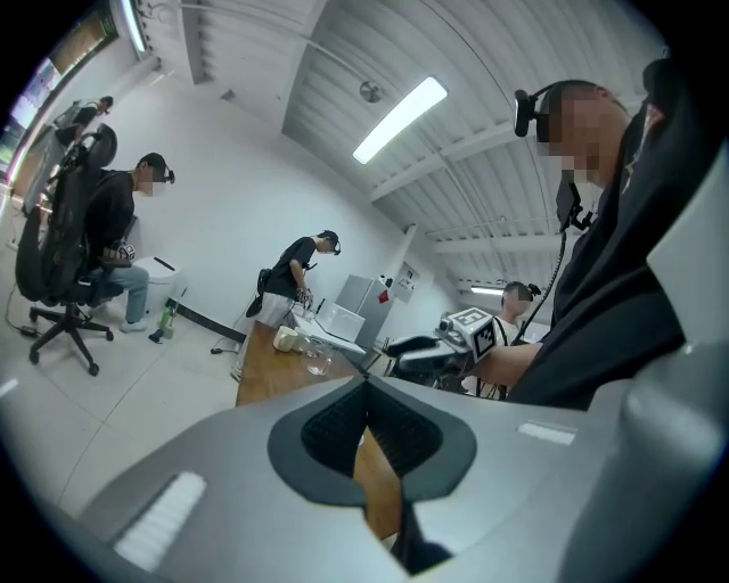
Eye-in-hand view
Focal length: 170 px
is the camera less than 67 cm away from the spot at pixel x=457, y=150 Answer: Nope
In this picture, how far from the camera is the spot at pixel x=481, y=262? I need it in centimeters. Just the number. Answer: 288.0
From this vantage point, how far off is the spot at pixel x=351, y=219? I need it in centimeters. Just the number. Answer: 244.8
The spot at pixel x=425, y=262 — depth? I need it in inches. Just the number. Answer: 122.4
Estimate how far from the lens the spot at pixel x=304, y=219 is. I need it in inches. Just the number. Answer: 83.1
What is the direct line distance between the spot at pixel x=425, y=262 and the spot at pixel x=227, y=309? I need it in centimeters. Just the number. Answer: 319.9
